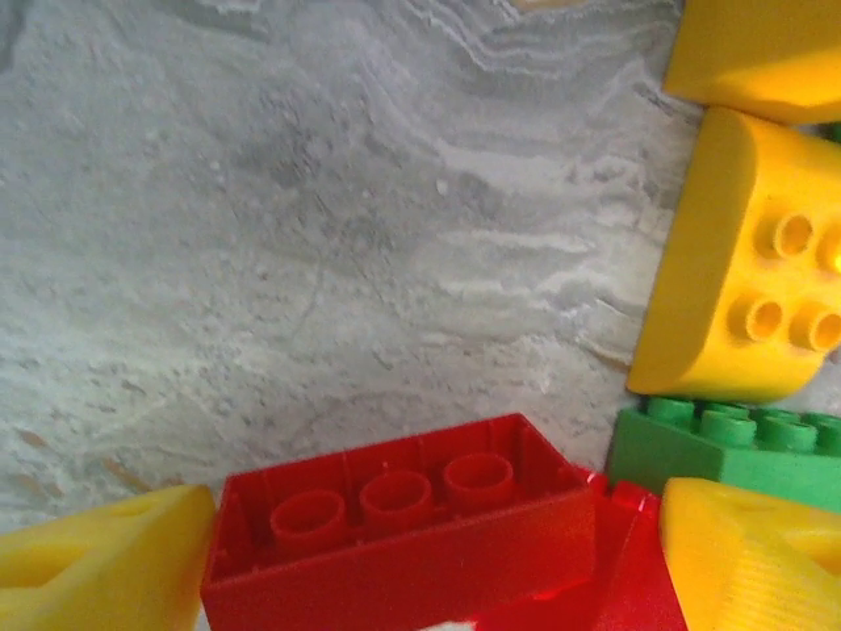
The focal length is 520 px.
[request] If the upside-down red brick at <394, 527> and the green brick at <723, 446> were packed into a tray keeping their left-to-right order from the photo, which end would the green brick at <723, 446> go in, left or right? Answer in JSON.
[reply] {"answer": "right"}
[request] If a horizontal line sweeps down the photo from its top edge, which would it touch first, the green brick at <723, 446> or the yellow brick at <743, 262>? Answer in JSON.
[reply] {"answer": "the yellow brick"}
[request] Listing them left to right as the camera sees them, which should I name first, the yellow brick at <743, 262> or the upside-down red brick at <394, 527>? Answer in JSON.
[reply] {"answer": "the upside-down red brick"}
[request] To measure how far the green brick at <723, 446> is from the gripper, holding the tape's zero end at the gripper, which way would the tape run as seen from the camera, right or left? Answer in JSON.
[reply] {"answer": "right"}
